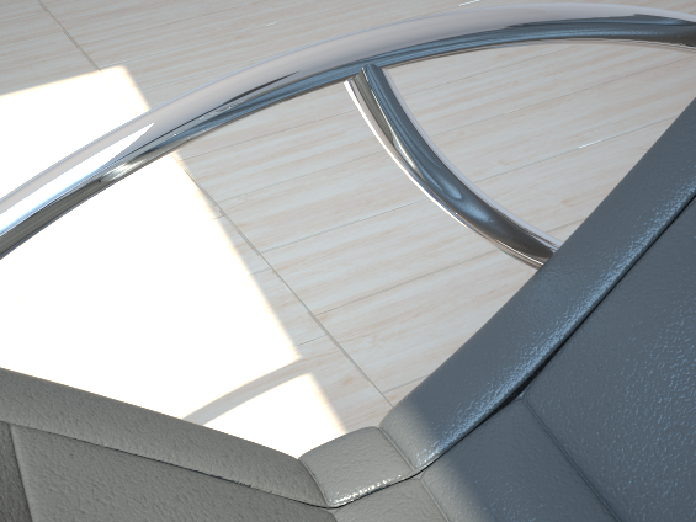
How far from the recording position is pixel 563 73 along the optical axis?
98.8 inches

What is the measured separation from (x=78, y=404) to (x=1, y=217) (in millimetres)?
132

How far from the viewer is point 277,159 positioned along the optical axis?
2.29m

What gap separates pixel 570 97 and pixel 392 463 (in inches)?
66.4

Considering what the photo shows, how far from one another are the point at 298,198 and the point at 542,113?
58 cm

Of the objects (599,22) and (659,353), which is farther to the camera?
(599,22)

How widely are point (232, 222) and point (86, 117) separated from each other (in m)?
0.77

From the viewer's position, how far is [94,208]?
2204 millimetres

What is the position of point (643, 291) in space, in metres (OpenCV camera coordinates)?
(0.22, 0.02, 0.80)

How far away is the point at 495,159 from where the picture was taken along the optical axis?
2153 millimetres

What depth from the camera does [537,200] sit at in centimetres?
198

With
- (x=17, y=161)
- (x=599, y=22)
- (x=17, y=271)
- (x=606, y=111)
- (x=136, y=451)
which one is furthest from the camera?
(x=17, y=161)

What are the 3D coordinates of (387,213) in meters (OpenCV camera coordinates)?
(0.07, -0.09, 2.01)

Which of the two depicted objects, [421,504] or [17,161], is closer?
[421,504]

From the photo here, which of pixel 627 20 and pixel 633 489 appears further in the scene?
pixel 627 20

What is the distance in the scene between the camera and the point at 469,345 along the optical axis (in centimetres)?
87

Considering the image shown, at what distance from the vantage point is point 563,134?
2.21m

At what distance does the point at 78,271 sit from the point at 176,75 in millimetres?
994

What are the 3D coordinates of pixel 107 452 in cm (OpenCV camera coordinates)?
(-15, 12, 71)

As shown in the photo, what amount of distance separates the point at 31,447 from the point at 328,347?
996mm

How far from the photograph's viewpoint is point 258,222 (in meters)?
2.05

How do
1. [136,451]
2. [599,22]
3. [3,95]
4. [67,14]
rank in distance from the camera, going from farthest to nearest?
[67,14] → [3,95] → [599,22] → [136,451]

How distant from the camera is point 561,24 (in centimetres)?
84
